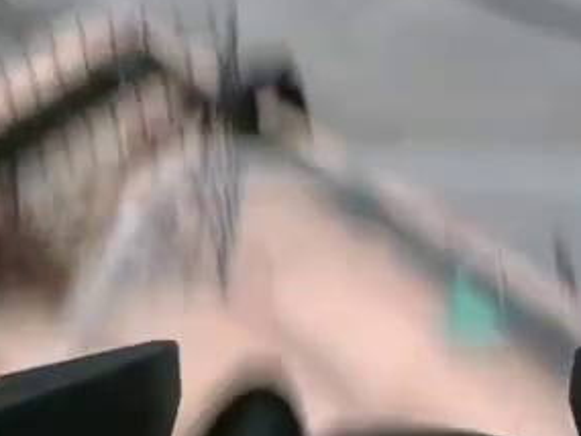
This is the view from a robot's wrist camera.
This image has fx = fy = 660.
point (286, 1) range from camera (millimetres)	2480
d(point (286, 1), point (188, 271)) (millimetres)	2137
point (270, 247) z-depth (millimetres)	512
